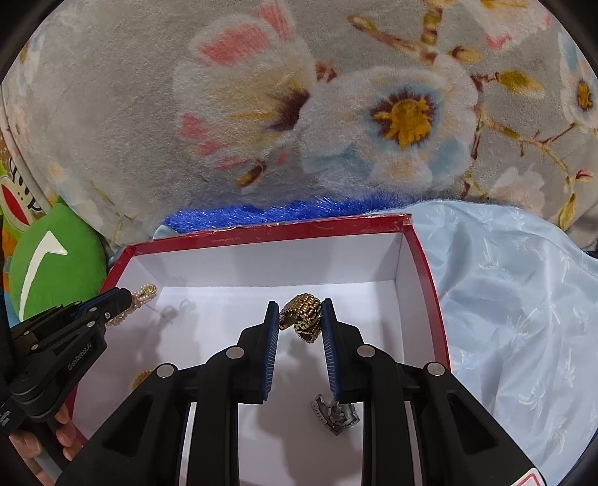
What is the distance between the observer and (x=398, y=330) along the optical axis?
0.640ft

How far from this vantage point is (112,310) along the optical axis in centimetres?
13.7

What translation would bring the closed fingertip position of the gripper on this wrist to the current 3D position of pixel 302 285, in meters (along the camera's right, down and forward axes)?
(0.001, 0.001, 0.123)

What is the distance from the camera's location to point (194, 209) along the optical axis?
34.3 centimetres

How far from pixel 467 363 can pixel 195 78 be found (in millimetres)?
392

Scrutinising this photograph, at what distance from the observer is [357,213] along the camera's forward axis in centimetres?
30.7

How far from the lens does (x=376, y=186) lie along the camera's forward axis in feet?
0.90

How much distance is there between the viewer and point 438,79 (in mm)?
147

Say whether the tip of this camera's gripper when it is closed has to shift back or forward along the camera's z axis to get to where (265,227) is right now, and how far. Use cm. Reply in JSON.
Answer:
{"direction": "forward", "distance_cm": 6.7}

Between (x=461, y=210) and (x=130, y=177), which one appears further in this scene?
(x=130, y=177)

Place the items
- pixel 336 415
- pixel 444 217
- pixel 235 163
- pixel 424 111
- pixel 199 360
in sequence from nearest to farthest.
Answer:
1. pixel 336 415
2. pixel 424 111
3. pixel 199 360
4. pixel 444 217
5. pixel 235 163

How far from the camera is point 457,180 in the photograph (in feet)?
0.82

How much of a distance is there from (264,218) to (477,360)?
1.056 feet

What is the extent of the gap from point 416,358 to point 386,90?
23.6 centimetres

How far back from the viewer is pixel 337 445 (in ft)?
0.46

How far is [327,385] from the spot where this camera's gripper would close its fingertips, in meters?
0.09

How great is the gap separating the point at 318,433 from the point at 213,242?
0.657ft

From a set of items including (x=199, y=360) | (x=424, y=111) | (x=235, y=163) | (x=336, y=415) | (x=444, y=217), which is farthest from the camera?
(x=235, y=163)

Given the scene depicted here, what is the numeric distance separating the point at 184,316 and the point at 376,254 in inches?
9.33

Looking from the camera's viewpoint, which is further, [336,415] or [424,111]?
[424,111]

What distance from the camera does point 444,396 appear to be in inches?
1.88

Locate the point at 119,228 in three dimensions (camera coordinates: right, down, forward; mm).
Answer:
(-377, -47, 374)

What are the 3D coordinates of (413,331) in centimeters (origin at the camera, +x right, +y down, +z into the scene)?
(8.7, 6.2, 15.7)

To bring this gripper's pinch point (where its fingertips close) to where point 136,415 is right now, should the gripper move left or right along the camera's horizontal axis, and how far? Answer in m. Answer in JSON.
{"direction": "left", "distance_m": 0.048}

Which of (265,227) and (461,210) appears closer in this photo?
(265,227)

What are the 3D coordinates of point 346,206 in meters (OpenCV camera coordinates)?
(0.062, -0.061, 0.309)

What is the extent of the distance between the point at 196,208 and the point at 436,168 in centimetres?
35.2
